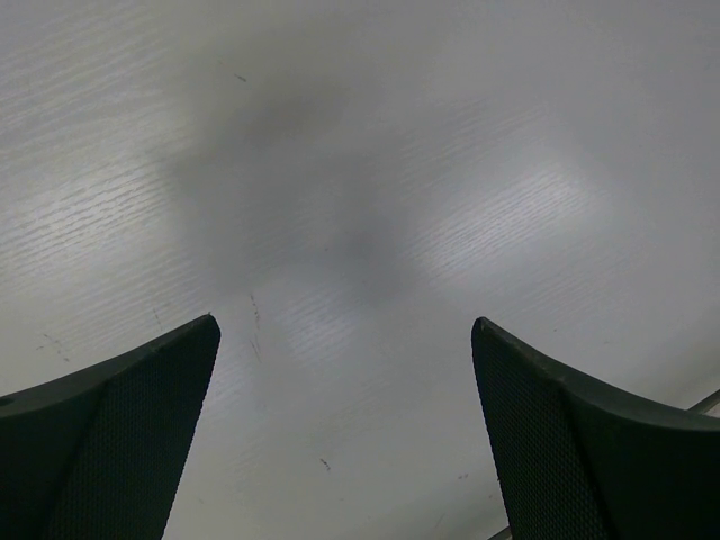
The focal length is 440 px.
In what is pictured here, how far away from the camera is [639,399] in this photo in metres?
0.080

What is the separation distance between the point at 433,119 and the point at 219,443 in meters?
0.244

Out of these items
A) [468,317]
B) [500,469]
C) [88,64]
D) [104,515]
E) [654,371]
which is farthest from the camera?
[654,371]

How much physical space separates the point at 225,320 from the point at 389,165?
134mm

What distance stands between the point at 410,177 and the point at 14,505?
0.787ft

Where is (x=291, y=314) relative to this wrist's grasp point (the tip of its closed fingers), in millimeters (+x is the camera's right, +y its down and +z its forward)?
(-36, 8, 123)

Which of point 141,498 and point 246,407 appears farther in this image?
point 246,407

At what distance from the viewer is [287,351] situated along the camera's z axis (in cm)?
27.9

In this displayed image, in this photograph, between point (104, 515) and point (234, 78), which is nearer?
point (104, 515)

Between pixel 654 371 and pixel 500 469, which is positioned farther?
pixel 654 371

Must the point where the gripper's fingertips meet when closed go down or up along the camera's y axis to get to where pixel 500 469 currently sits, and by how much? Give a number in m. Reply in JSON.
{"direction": "down", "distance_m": 0.036}

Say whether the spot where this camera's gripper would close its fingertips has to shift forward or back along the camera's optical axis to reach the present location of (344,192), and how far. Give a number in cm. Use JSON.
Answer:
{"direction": "forward", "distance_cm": 11.1}

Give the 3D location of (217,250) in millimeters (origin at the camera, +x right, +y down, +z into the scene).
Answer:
(-80, -14, 249)

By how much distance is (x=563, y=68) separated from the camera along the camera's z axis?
0.909 ft

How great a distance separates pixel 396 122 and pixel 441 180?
0.046 meters

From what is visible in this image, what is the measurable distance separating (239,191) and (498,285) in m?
0.187

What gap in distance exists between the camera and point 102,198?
224mm

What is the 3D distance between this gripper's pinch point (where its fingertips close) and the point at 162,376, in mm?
61

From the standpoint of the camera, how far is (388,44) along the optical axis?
24.3cm

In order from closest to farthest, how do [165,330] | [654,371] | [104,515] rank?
[104,515] < [165,330] < [654,371]

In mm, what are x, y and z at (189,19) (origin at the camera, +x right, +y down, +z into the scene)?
(-83, -125, 214)

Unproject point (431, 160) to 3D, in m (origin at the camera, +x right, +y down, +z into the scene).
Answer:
(0.044, -0.070, 0.270)

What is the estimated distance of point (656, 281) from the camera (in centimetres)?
35.5

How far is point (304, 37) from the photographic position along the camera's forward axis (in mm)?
230

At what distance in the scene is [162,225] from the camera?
0.776 feet

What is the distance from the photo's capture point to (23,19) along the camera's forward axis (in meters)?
0.196

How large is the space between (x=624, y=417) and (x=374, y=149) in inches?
8.51
